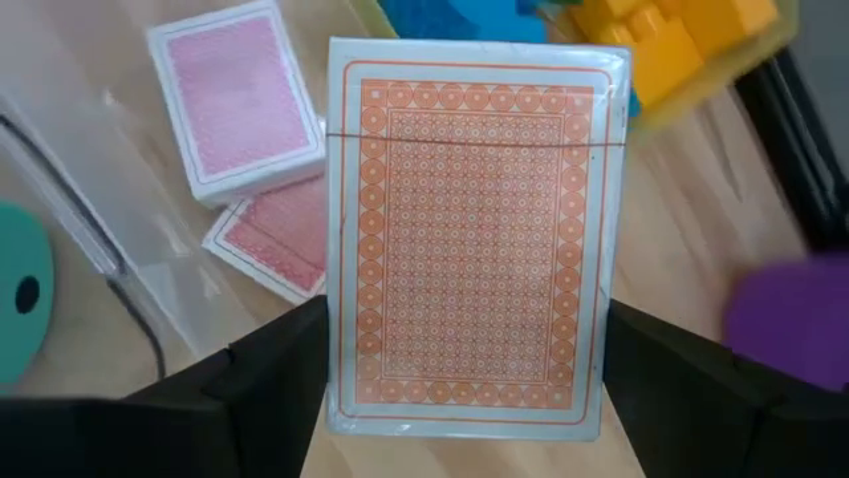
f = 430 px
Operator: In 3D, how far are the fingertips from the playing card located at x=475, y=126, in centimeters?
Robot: Approximately 4.6 centimetres.
